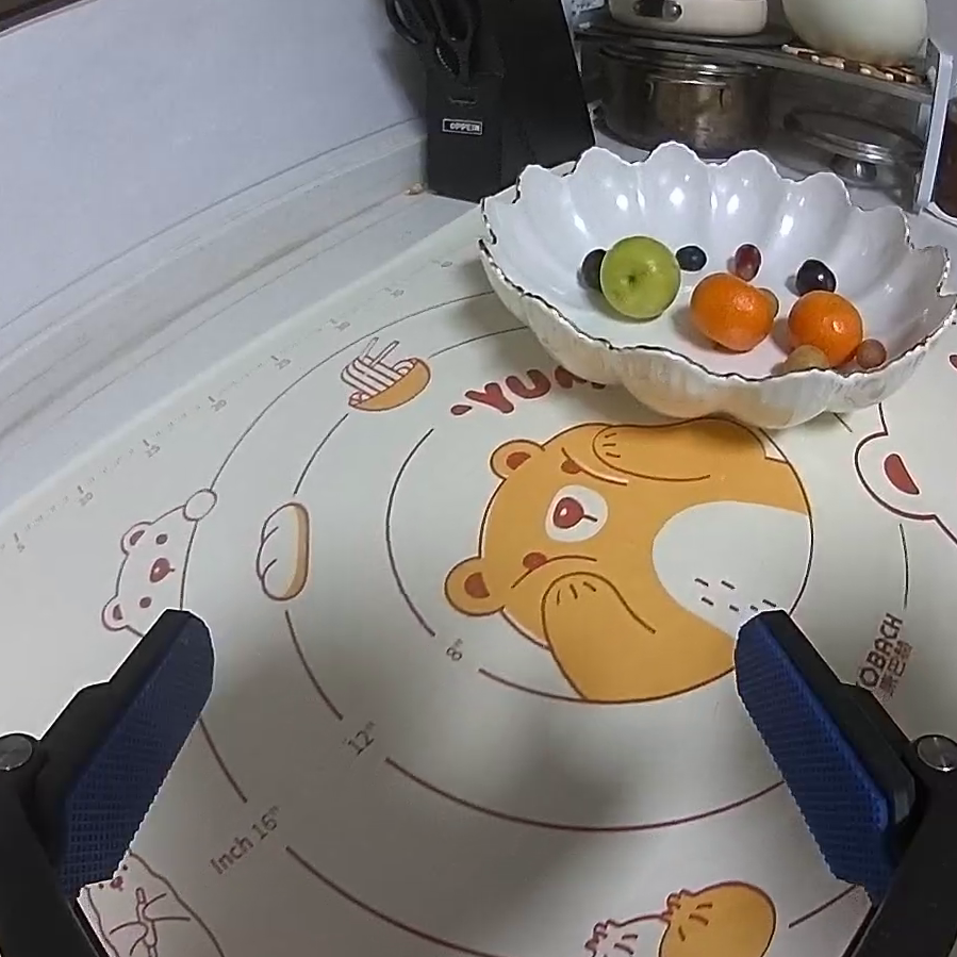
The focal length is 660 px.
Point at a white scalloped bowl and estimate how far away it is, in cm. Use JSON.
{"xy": [548, 219], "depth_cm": 42.3}
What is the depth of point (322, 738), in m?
0.221
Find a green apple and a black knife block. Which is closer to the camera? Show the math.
Green apple: pixel (638, 273), depth ≈ 35.8 cm
Black knife block: pixel (520, 114), depth ≈ 51.4 cm
Depths: 35.8 < 51.4
Closer to the camera: green apple
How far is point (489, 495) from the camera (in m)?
0.305
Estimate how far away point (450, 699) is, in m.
0.230
